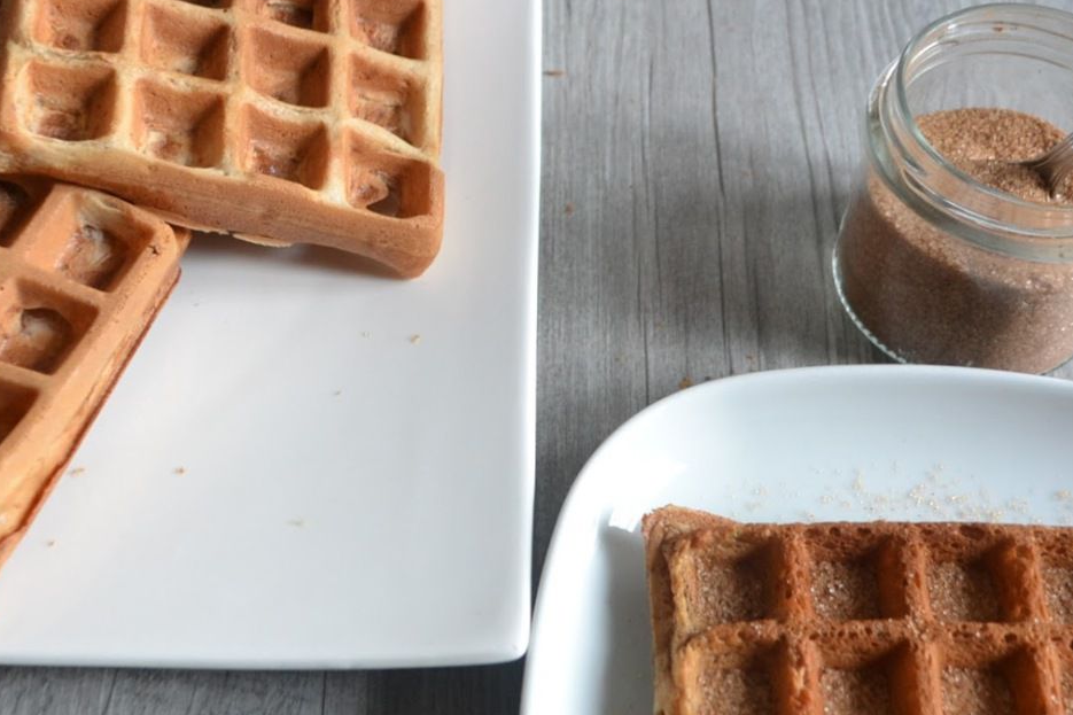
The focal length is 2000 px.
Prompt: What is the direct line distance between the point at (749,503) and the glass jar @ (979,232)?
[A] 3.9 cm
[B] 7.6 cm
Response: [B] 7.6 cm

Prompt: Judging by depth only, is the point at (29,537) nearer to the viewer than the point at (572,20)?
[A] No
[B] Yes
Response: [B] Yes

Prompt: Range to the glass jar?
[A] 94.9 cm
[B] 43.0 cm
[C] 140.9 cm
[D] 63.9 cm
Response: [B] 43.0 cm

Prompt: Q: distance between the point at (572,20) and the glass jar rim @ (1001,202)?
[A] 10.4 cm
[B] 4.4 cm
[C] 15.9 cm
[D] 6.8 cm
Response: [C] 15.9 cm

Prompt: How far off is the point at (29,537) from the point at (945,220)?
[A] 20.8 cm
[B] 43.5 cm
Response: [A] 20.8 cm

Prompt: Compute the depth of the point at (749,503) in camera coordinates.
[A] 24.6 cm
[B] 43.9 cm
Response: [B] 43.9 cm

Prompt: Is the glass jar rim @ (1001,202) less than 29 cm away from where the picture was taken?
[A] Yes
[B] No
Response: [B] No

